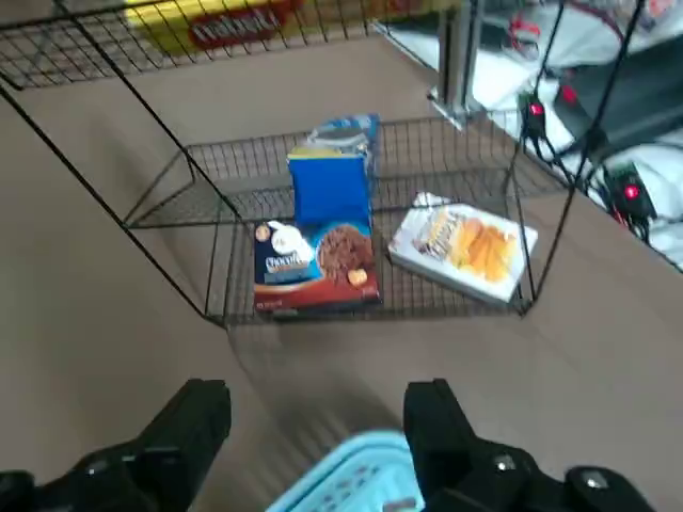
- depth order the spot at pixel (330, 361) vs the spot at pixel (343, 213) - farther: The spot at pixel (330, 361)
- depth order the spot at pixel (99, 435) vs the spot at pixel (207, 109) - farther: The spot at pixel (207, 109)
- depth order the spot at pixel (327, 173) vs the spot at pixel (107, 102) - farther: The spot at pixel (107, 102)
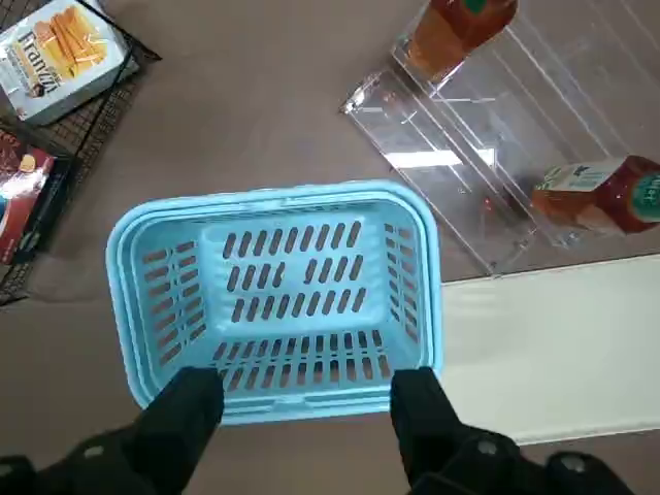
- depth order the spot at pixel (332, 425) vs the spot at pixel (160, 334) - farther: The spot at pixel (332, 425)
